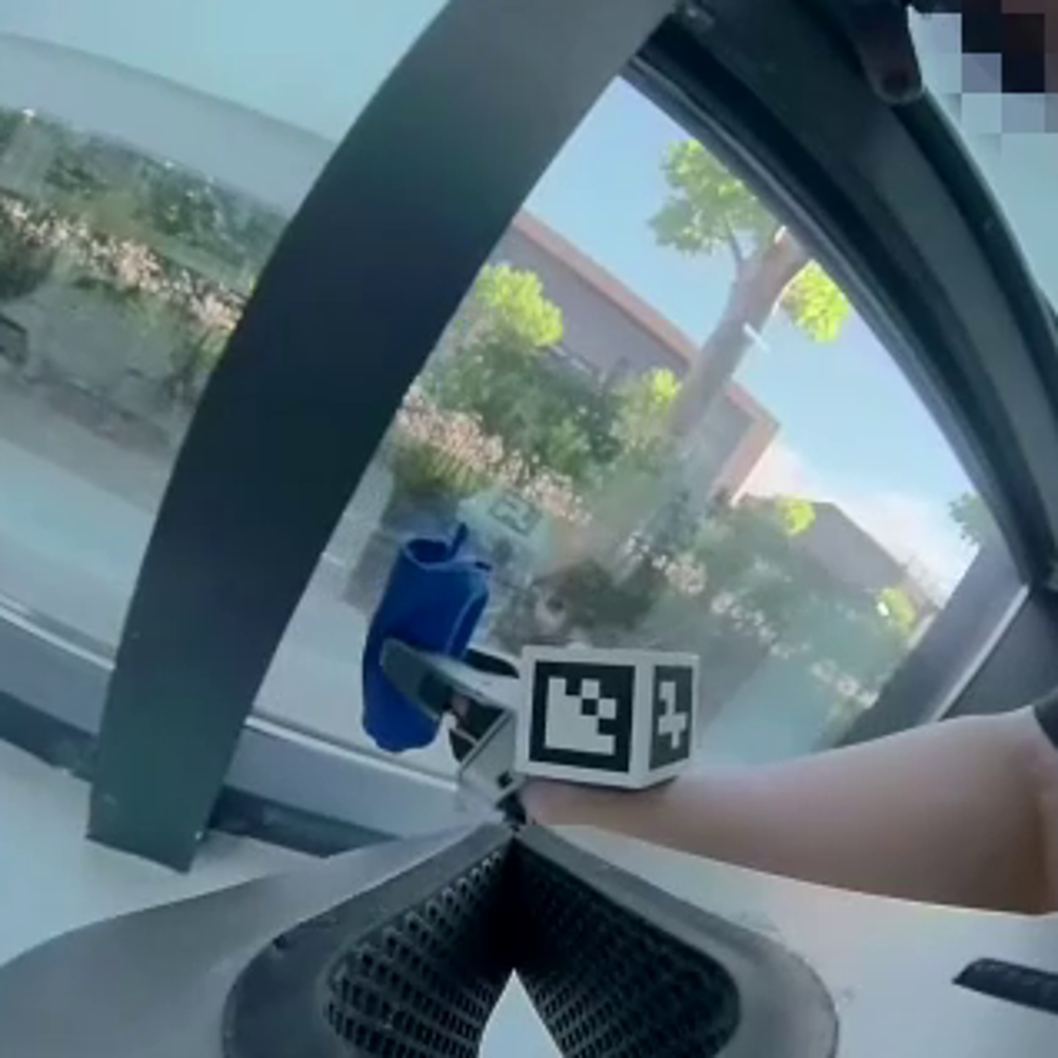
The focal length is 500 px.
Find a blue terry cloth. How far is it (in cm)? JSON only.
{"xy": [434, 600], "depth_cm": 31.3}
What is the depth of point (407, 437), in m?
0.348
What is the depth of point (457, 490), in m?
0.374
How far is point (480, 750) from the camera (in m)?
0.263
